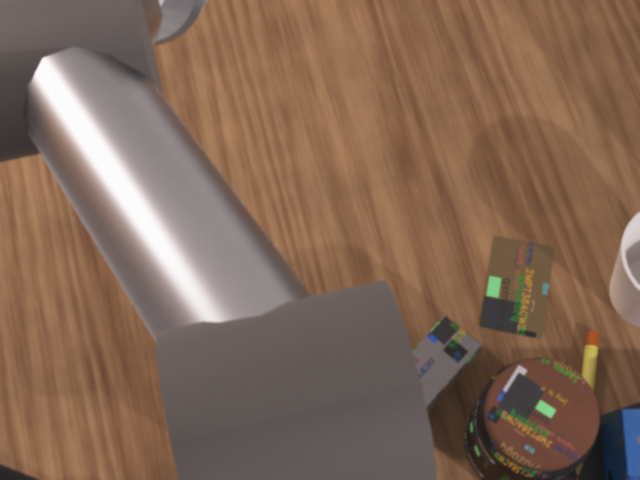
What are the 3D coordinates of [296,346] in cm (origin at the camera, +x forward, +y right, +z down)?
(36.0, -0.8, 3.6)

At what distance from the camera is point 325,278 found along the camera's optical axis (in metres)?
0.922

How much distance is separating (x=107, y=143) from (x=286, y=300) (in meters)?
0.109

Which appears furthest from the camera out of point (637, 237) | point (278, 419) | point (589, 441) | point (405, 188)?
point (405, 188)

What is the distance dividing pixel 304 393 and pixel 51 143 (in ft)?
0.586

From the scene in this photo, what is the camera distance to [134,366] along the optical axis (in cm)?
89.7

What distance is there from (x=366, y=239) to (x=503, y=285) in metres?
0.126

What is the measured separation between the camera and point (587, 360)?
880 mm

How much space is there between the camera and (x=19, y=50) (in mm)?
467

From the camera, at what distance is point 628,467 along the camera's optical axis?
791 millimetres

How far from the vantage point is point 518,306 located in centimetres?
90.9

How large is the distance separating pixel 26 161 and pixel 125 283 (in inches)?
23.13

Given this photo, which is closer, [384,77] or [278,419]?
[278,419]

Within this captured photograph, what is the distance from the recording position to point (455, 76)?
99.2 centimetres

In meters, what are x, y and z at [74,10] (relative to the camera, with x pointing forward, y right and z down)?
(0.472, -0.110, -0.103)

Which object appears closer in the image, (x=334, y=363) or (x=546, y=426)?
(x=334, y=363)

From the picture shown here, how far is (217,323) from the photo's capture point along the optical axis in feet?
1.244
